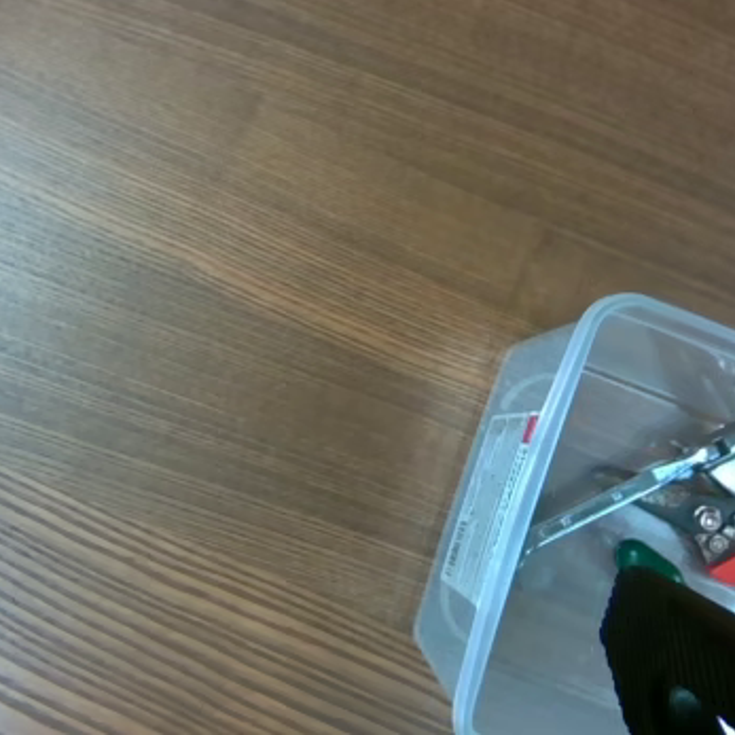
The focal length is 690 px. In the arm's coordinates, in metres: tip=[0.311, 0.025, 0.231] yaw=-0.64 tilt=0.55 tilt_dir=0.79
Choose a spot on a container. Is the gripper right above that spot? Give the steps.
Container: at (621, 384)
Where the gripper would land: (241, 469)
Offset right in the picture ≈ 0.199 m
Offset up in the picture ≈ 0.045 m
Picture right, in the arm's axes = (cos(yaw), sin(yaw)) = (cos(-0.64), sin(-0.64)) = (0.802, -0.597)
Picture up, in the arm's axes = (-sin(yaw), cos(yaw)) = (0.597, 0.802)
Move = offset right × picture right + offset up × picture up = 0.199 × (0.802, -0.597) + 0.045 × (0.597, 0.802) = (0.186, -0.083) m
Goal = tip + move = (0.311, 0.025) + (0.186, -0.083) = (0.497, -0.058) m
Distance to move = √(0.186² + (-0.083)²) = 0.204 m
Lined up (within 0.02 m)? 0.204 ≥ 0.02, so no
